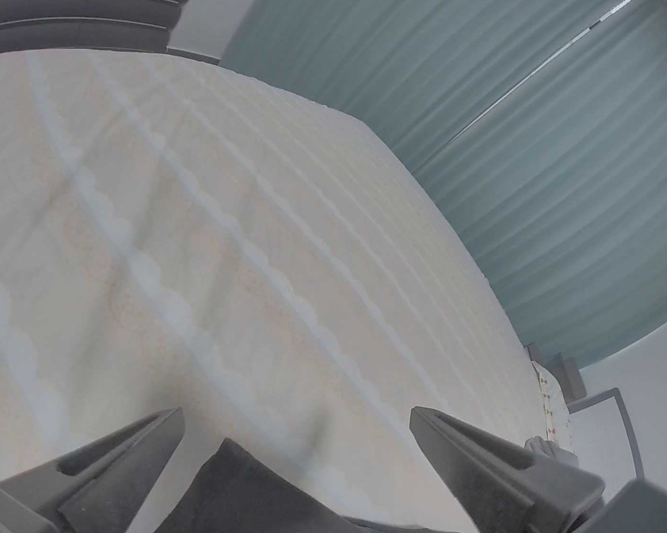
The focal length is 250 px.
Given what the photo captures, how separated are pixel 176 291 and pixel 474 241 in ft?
4.89

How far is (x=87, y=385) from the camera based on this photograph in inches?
2.59

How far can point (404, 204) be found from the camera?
0.61 m

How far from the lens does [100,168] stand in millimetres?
121

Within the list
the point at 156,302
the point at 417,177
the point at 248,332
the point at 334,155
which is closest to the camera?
the point at 156,302

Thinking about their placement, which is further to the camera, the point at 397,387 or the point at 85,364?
the point at 397,387

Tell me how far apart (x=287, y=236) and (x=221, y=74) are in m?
0.39

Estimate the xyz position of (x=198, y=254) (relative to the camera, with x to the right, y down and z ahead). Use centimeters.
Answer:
(-8.6, -0.9, 14.4)

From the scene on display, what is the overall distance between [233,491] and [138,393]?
0.06m

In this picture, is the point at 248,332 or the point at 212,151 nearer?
the point at 248,332

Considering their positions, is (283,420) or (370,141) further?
(370,141)

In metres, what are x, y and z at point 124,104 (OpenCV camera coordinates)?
(-0.196, -0.168, 0.167)

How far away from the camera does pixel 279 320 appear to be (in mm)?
162

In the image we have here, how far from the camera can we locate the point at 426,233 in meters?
0.61

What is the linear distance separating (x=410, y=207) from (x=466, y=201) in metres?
0.84

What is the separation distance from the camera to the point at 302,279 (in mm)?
200

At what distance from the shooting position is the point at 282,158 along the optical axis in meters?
0.30

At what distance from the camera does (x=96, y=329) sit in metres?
0.08

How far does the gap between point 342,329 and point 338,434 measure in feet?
0.27

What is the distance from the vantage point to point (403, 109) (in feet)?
4.03

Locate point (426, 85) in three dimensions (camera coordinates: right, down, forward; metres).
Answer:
(0.513, -0.962, 1.145)

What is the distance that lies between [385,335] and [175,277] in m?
0.20

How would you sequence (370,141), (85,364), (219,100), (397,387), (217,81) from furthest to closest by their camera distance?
(370,141)
(217,81)
(219,100)
(397,387)
(85,364)
